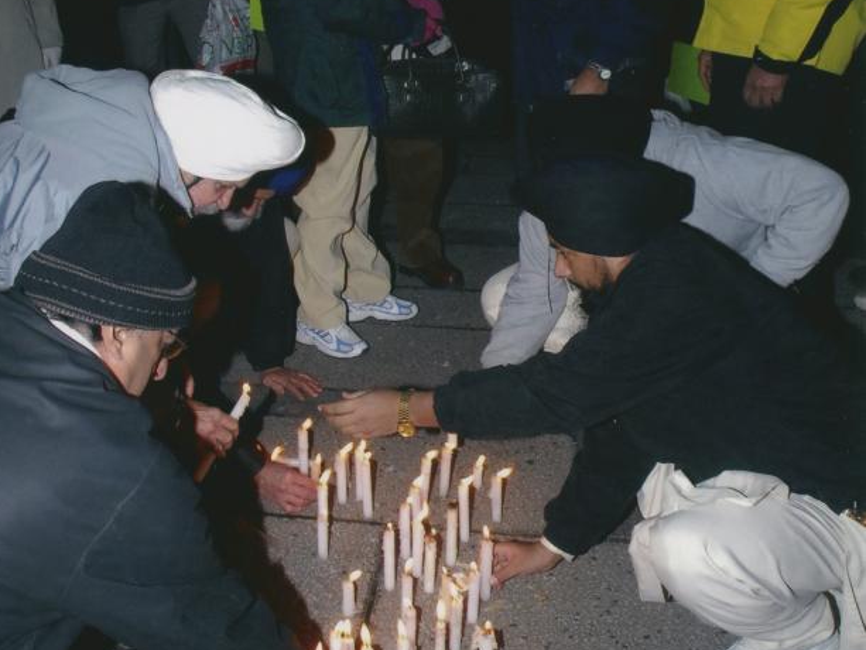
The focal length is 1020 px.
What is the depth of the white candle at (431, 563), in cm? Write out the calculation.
Edge pixels: (432, 532), (427, 594)
Physical span ≈ 20.4 cm
Span in pixels = √((432 − 427)² + (594 − 532)²) = 62 px
Depth = focal length × physical span / span in pixels = 1020 × 20.4 / 62 = 335.6 cm
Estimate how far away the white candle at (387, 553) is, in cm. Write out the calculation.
Edge pixels: (389, 521), (388, 592)
Physical span ≈ 22.8 cm
Span in pixels = √((389 − 388)² + (592 − 521)²) = 71 px
Depth = focal length × physical span / span in pixels = 1020 × 22.8 / 71 = 327.5 cm
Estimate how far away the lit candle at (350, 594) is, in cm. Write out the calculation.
Edge pixels: (354, 569), (348, 619)
Physical span ≈ 15.4 cm
Span in pixels = √((354 − 348)² + (619 − 569)²) = 50 px
Depth = focal length × physical span / span in pixels = 1020 × 15.4 / 50 = 314.2 cm
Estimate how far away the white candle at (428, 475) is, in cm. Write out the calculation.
Edge pixels: (434, 449), (425, 500)
Physical span ≈ 18.2 cm
Span in pixels = √((434 − 425)² + (500 − 449)²) = 52 px
Depth = focal length × physical span / span in pixels = 1020 × 18.2 / 52 = 357.0 cm
